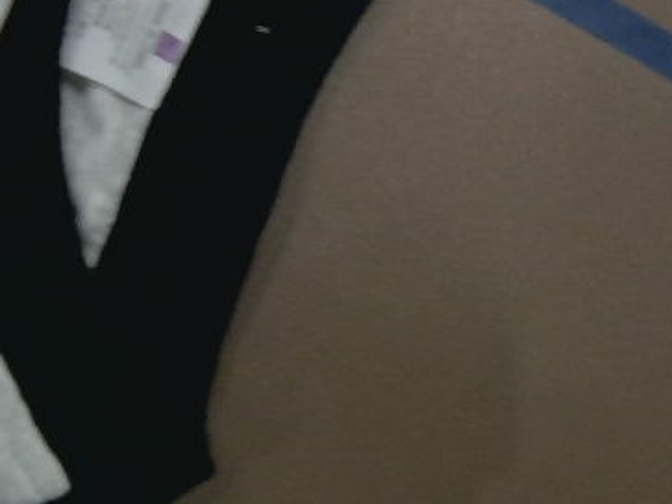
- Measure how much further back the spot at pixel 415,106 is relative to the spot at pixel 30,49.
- 1.1 in
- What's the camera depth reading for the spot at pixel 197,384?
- 6.6 in
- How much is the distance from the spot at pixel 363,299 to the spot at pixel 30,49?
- 3.3 in
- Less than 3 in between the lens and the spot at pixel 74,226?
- nope
